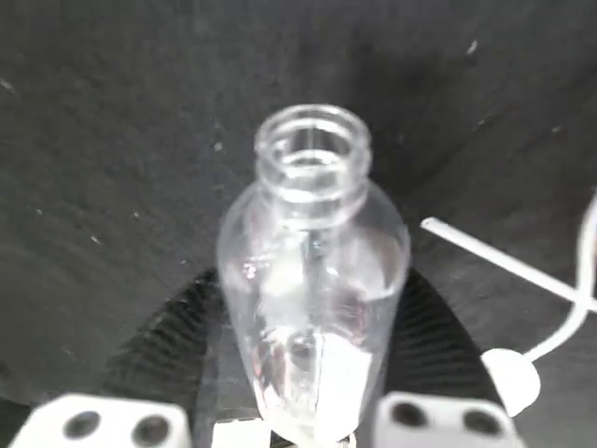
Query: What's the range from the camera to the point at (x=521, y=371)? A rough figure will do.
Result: 17 cm
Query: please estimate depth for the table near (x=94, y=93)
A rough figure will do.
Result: 10 cm
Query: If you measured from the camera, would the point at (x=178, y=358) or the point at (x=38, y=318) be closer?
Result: The point at (x=178, y=358)
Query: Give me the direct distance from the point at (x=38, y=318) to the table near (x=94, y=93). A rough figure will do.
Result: 12 cm
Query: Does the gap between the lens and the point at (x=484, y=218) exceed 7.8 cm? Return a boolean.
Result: True
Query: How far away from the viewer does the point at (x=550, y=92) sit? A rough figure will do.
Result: 9 cm
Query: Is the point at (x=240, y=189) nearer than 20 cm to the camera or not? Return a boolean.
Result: True
